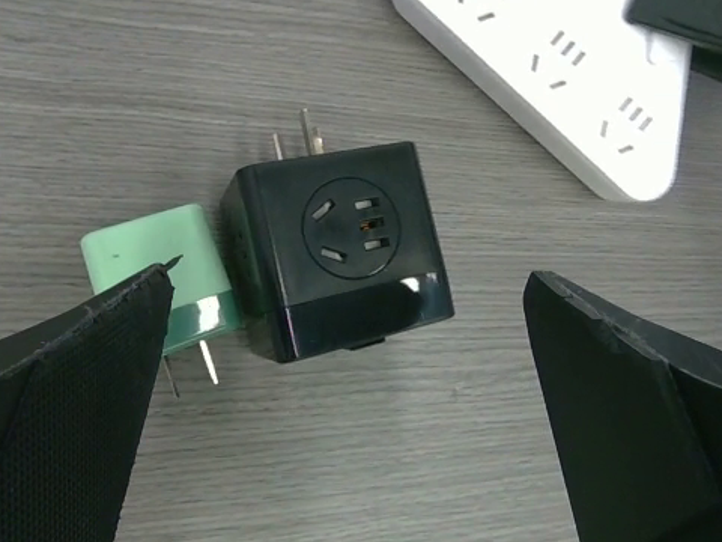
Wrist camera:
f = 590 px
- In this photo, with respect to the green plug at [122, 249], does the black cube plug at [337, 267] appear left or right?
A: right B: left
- A: right
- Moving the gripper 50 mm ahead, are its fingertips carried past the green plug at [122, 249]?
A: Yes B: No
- A: Yes
